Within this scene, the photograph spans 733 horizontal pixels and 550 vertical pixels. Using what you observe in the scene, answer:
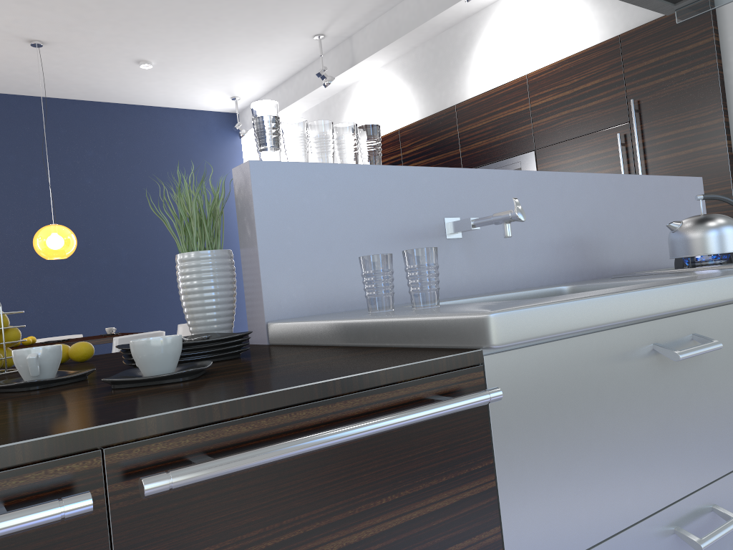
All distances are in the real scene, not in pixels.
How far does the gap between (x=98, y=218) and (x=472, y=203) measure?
6459mm

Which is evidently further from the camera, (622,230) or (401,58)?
(401,58)

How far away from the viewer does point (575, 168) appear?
4.66 meters

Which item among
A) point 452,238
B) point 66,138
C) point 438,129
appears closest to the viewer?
point 452,238

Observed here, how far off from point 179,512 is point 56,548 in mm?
118

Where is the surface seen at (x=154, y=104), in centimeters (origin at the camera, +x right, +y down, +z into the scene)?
(-261, -210, 782)

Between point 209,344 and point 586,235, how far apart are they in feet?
5.17

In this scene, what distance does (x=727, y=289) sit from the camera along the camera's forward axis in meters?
1.36

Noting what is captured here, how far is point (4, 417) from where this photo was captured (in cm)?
75

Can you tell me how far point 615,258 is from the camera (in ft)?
7.81

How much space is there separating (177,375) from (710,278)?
42.4 inches

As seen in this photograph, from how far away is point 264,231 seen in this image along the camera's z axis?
5.05 ft

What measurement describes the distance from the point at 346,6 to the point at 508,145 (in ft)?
6.49

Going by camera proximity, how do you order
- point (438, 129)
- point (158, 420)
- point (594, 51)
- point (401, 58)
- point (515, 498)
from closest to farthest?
point (158, 420), point (515, 498), point (594, 51), point (438, 129), point (401, 58)

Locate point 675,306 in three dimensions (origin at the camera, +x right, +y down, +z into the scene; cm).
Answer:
(60, 6, 123)

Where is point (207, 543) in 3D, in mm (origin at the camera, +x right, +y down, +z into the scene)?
(-172, 289, 684)

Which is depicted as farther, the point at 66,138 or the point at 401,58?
the point at 66,138

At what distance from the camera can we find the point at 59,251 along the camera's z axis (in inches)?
221

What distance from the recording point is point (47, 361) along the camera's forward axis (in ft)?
3.54

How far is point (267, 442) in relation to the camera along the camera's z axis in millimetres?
734

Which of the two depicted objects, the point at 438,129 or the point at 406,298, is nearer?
the point at 406,298

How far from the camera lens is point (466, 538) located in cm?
90

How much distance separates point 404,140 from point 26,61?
3754 millimetres
